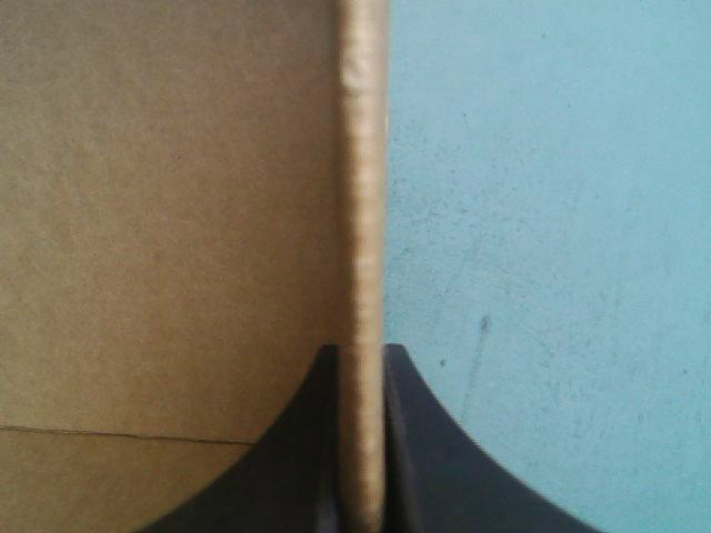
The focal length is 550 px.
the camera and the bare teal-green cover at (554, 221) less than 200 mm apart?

No

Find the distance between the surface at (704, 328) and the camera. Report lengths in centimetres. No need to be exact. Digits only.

36

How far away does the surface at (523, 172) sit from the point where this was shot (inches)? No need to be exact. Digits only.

15

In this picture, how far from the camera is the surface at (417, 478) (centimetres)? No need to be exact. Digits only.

7

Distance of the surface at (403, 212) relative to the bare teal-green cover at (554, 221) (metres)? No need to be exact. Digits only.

0.10

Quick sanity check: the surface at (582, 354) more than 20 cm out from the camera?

Yes

